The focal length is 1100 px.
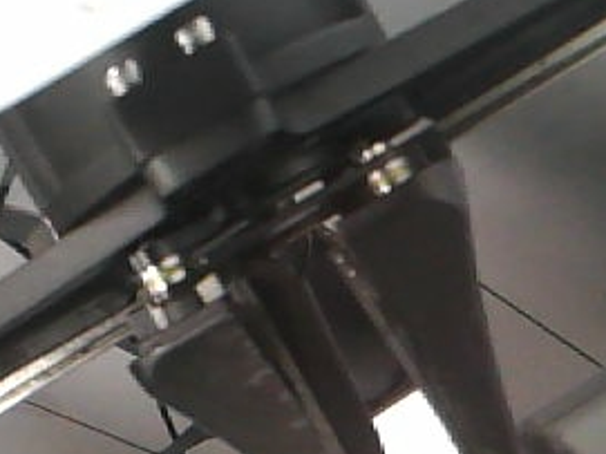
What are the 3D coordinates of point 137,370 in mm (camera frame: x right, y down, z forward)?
(-27, 23, 178)

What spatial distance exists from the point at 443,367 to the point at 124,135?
0.068m

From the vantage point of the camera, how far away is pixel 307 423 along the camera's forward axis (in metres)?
0.185

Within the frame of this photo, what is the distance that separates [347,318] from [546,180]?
888 mm

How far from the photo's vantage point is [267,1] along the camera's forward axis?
0.172m

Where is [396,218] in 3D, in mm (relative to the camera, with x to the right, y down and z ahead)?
(15, -1, 180)

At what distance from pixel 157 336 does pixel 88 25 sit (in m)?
0.070

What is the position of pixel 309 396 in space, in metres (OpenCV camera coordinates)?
(0.001, 0.029, 0.186)

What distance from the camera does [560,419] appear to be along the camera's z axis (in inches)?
52.47

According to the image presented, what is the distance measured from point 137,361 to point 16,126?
43 mm

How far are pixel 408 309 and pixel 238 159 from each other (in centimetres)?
4.1

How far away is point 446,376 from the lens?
0.188 meters

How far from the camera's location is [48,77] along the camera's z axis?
0.124 m

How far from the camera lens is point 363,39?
179 millimetres

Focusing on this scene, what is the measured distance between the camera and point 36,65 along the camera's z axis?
0.123m

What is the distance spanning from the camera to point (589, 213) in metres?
1.096

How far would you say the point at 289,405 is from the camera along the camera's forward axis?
0.184m

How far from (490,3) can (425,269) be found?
0.152 ft
